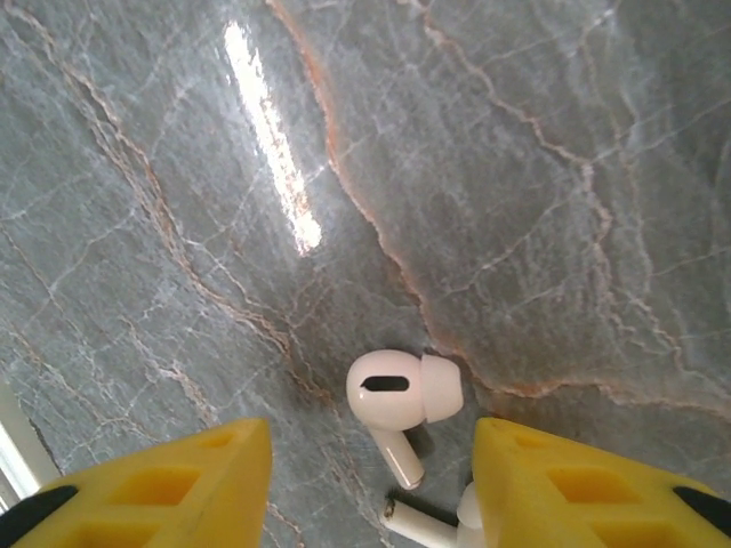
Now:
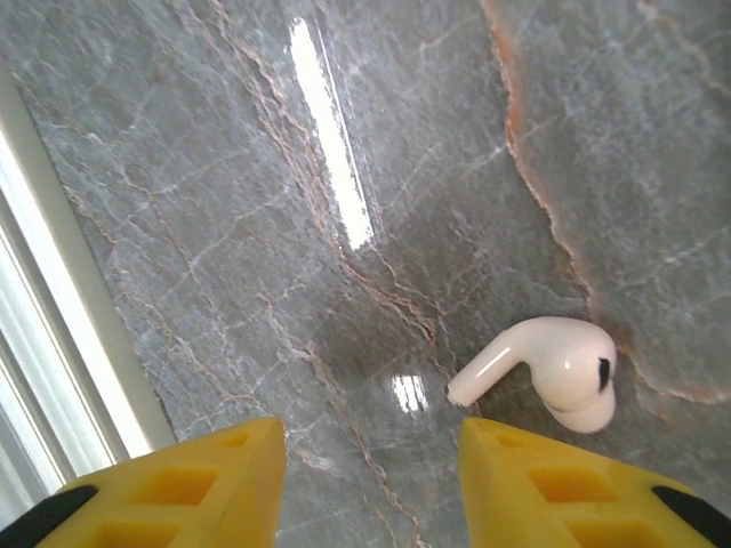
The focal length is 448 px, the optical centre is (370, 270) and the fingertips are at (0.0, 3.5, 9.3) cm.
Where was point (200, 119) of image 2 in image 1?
[39, 143]
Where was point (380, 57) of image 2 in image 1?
[204, 80]
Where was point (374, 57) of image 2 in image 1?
[197, 80]
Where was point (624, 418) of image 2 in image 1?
[468, 417]
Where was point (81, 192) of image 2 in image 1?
out of view
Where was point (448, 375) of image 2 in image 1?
[306, 386]
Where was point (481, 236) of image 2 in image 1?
[317, 251]
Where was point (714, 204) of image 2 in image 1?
[515, 213]
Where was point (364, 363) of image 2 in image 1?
[229, 379]
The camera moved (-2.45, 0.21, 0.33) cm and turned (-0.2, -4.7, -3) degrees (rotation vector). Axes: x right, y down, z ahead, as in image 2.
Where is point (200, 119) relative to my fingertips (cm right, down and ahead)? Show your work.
Match in image 1: (39, 143)
Lens distortion: small
Corrected for the turn = (39, 143) rotated by (0.2, 4.7, 3) degrees = (99, 133)
Shift in x = 99 − 200 = -101 px
Pixels from centre = 99 − 370 = -271 px
Depth = (focal length × move right − pixels from centre × move ahead) ÷ shift = (448 × (-2.45) − (-271) × 0.33) ÷ (-101) = (-1097.6 − (-89.43)) ÷ (-101) = -1008.17 ÷ (-101) = 10.0 cm
Right of the camera = (x − centre x) × depth ÷ focal length = (200 − 370) × 10.0 ÷ 448 = -3.8 cm
Down from the camera = (y − centre y) × depth ÷ focal length = (119 − 270) × 10.0 ÷ 448 = -3.4 cm
Offset = (right, down, depth) − fingertips = (-3.8, -3.4, 10.0) − (0.0, 3.5, 9.3) = (-3.8, -6.9, 0.7) cm
If I closed now, would that point be between the fingertips? no
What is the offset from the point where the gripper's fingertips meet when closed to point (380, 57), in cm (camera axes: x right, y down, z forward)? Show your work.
Match in image 1: (204, 80)
Lens distortion: small
Corrected for the turn = (204, 80) rotated by (0.2, 4.7, 3) degrees = (254, 76)
Shift in x = 254 − 380 = -126 px
Pixels from centre = 254 − 370 = -116 px
Depth = (focal length × move right − pixels from centre × move ahead) ÷ shift = (448 × (-2.45) − (-116) × 0.33) ÷ (-126) = (-1097.6 − (-38.28)) ÷ (-126) = -1059.32 ÷ (-126) = 8.4 cm
Right of the camera = (x − centre x) × depth ÷ focal length = (380 − 370) × 8.4 ÷ 448 = 0.2 cm
Down from the camera = (y − centre y) × depth ÷ focal length = (57 − 270) × 8.4 ÷ 448 = -4.0 cm
Offset = (right, down, depth) − fingertips = (0.2, -4.0, 8.4) − (0.0, 3.5, 9.3) = (0.2, -7.5, -0.9) cm
If I closed now, would that point be between the fingertips? no
